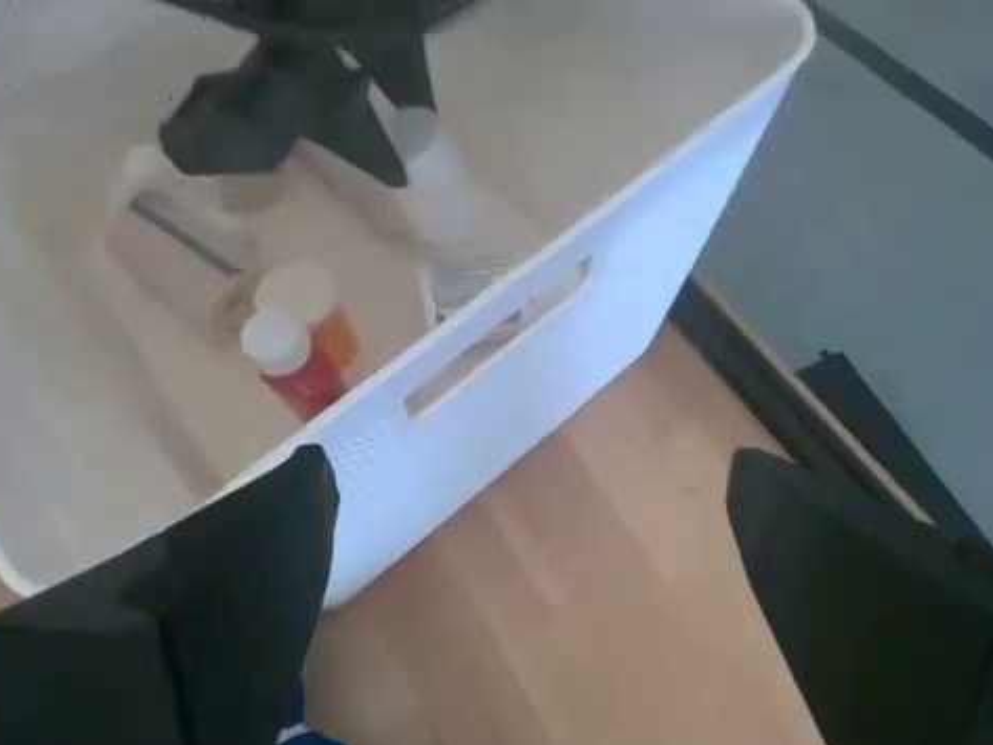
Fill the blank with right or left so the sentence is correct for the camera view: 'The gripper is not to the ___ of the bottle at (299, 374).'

Left.

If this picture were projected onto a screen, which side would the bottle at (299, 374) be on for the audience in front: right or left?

Left.

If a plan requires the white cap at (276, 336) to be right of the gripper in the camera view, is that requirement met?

No.

